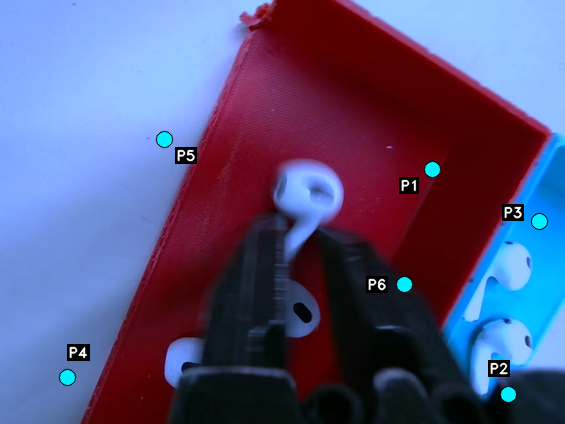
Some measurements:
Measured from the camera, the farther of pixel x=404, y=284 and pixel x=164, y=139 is pixel x=164, y=139.
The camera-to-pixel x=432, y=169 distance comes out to 4.5 inches.
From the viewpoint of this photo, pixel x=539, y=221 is 4.8 inches away.
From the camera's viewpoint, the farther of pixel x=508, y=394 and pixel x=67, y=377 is pixel x=67, y=377.
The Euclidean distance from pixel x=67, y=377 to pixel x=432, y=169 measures 5.3 inches.
